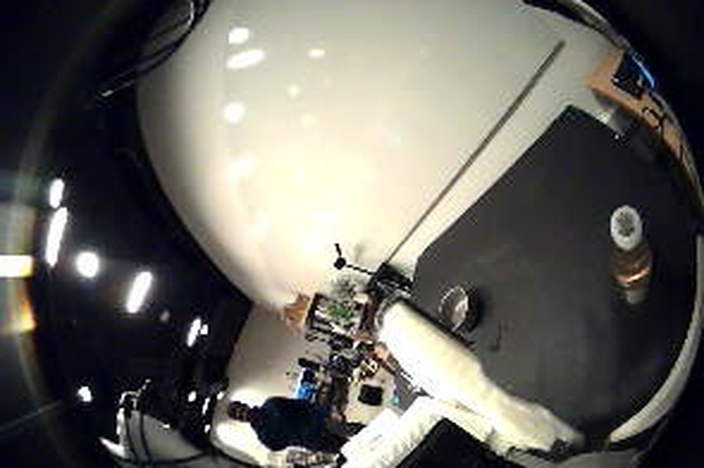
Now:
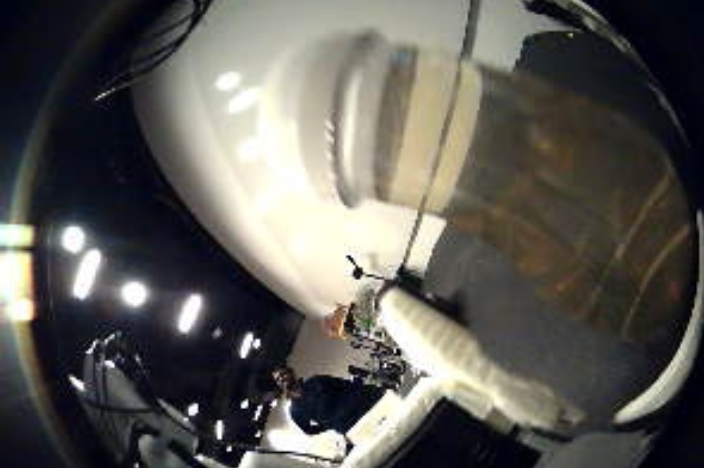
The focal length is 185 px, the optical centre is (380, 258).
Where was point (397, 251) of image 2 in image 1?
[389, 243]
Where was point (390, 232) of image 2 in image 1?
[388, 225]
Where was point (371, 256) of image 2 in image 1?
[359, 248]
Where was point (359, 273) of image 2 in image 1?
[341, 263]
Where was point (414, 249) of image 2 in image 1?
[408, 242]
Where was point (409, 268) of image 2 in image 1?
[397, 261]
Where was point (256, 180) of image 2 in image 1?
[251, 144]
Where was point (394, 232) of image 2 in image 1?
[392, 228]
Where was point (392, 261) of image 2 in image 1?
[380, 253]
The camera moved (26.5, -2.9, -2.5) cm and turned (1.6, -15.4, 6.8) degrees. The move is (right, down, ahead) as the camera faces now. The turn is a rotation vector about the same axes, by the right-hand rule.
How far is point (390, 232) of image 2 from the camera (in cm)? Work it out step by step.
Match in image 1: (388, 225)
Lens distortion: small
With the camera's turn undone = (388, 225) rotated by (-1.6, 15.4, -6.8) degrees = (435, 225)
Shift in x = 435 - 390 = 45 px
Pixels from centre = 435 - 380 = 55 px
Depth = (focal length * move right - pixels from centre * move ahead) / shift = (185 * 26.5 - 55 * (-2.5)) / 45 = (4902.5 - (-137.5)) / 45 = 5040 / 45 = 112.0 cm
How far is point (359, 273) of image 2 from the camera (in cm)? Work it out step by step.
Match in image 1: (341, 263)
Lens distortion: small
With the camera's turn undone = (341, 263) rotated by (-1.6, 15.4, -6.8) degrees = (392, 270)
Shift in x = 392 - 359 = 33 px
Pixels from centre = 392 - 380 = 12 px
Depth = (focal length * move right - pixels from centre * move ahead) / shift = (185 * 26.5 - 12 * (-2.5)) / 33 = (4902.5 - (-30)) / 33 = 4932.5 / 33 = 149.5 cm
